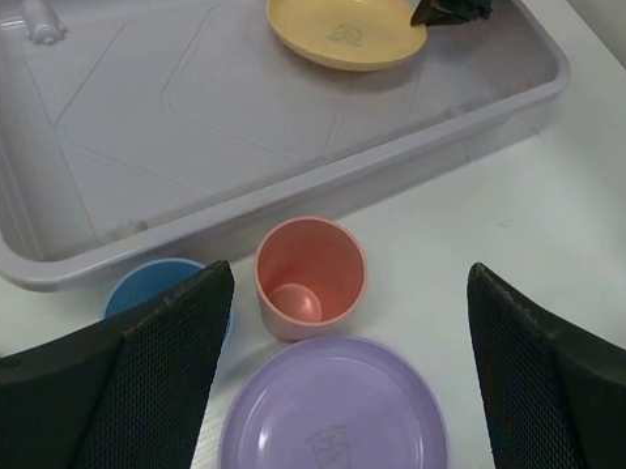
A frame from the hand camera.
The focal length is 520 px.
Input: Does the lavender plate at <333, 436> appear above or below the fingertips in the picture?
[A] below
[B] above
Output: A
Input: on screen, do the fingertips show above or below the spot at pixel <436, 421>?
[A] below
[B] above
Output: B
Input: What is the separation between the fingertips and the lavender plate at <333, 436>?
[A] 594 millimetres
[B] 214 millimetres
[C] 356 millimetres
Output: C
